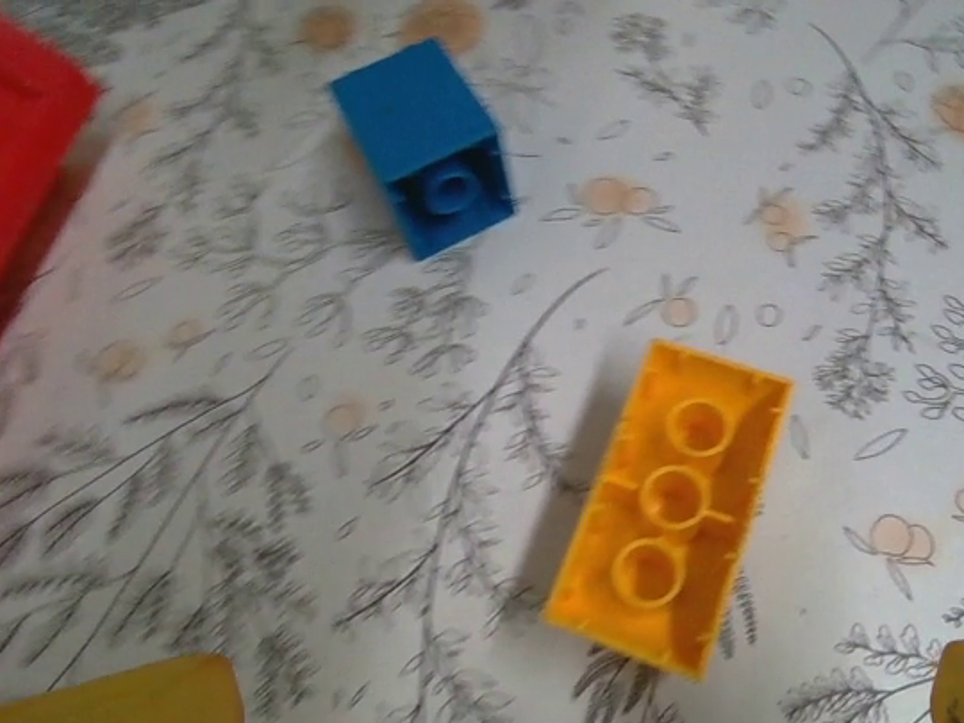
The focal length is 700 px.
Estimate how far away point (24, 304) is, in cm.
19.5
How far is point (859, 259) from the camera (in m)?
0.181
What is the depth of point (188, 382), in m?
0.182
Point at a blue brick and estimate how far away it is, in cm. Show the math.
Pixel: (425, 134)
Endpoints: (375, 172), (488, 115)
Apparent span = √((488 - 375)² + (172 - 115)²) = 127 px
Physical span ≈ 3.1 cm
Depth = focal length × physical span / apparent span = 700 × 3.1 / 127 = 17.1 cm
